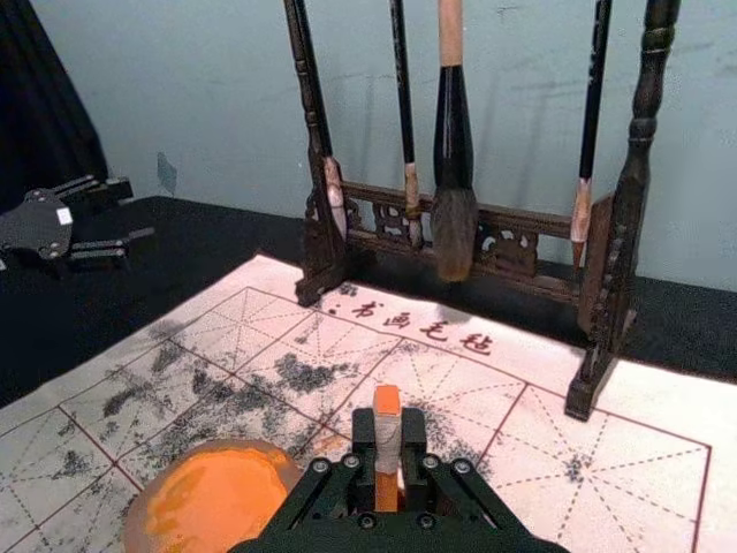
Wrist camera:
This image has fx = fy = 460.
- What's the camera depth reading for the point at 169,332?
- 42.8 centimeters
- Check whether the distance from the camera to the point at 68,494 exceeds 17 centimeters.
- yes
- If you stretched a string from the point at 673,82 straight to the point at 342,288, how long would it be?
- 31.0 centimeters
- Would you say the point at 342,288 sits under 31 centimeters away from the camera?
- no
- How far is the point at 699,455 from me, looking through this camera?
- 24.0 centimeters
